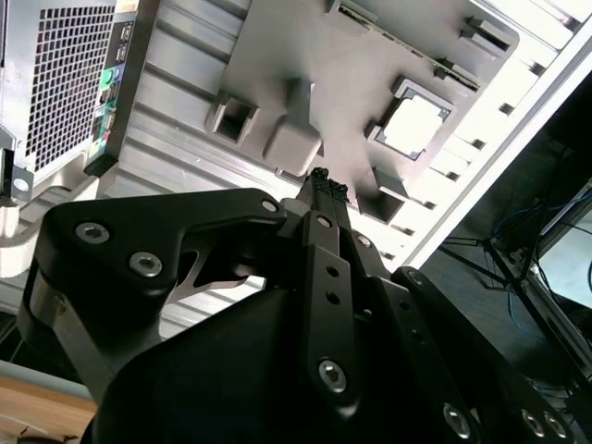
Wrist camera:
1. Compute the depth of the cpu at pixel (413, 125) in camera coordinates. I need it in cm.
about 33.6 centimeters
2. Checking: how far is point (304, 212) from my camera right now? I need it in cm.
about 13.6 centimeters
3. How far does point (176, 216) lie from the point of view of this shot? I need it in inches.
about 3.6 inches
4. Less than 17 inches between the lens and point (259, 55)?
yes
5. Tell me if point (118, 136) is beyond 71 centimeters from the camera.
no
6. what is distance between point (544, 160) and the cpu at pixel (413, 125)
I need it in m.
about 1.178 meters
